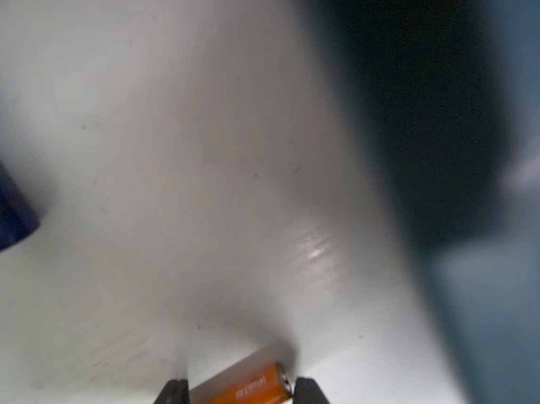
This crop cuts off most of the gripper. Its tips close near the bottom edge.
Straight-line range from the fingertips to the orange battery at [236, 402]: 4 mm.
